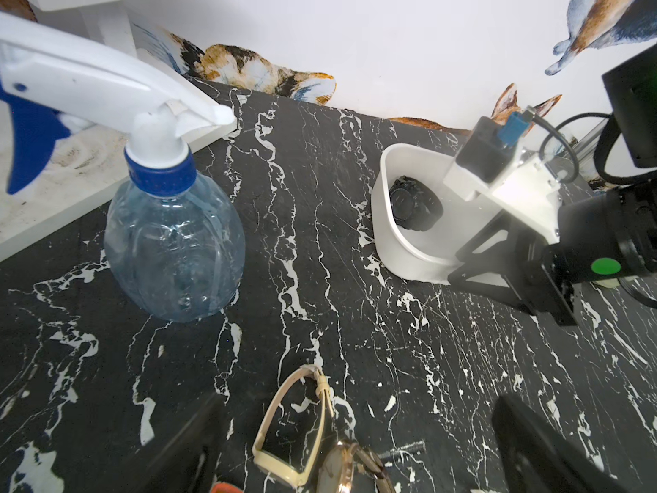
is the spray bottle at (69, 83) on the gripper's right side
Nope.

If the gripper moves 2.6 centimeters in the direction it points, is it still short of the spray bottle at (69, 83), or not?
Yep.

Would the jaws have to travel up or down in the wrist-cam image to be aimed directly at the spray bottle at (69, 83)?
up

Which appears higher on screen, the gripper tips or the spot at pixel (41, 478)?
The gripper tips.

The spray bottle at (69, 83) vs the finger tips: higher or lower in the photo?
Higher.

